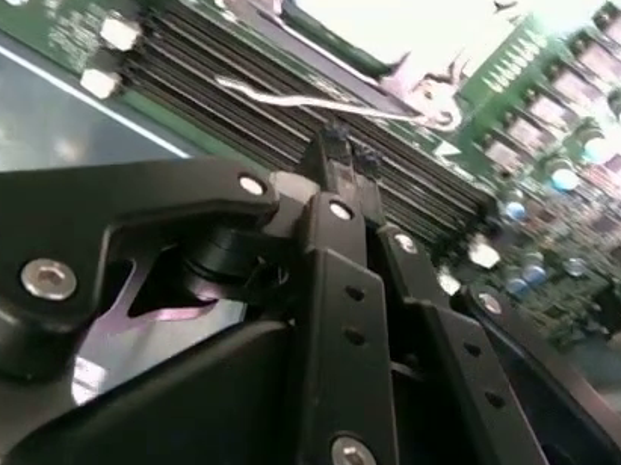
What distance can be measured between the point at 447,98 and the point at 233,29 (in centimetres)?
7.4

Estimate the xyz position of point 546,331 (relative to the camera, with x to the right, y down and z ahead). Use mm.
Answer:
(102, 43, 264)

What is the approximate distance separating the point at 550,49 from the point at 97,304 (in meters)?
0.167

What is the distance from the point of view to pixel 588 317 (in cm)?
25.2

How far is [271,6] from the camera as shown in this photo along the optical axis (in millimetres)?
184

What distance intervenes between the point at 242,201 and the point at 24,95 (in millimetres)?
136

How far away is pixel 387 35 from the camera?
7.21 inches

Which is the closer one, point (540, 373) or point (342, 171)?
point (540, 373)

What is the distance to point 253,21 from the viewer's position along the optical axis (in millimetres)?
190

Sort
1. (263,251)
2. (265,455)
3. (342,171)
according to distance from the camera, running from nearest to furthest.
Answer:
(265,455) < (263,251) < (342,171)

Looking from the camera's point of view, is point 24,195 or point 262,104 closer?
point 24,195

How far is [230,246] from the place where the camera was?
0.106 metres

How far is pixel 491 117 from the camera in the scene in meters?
0.205

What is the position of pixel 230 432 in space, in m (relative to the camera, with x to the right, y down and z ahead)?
(-0.009, 0.023, 0.068)

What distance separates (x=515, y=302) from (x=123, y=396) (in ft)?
0.714

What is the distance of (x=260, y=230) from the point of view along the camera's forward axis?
0.110m

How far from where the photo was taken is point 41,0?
0.198 metres
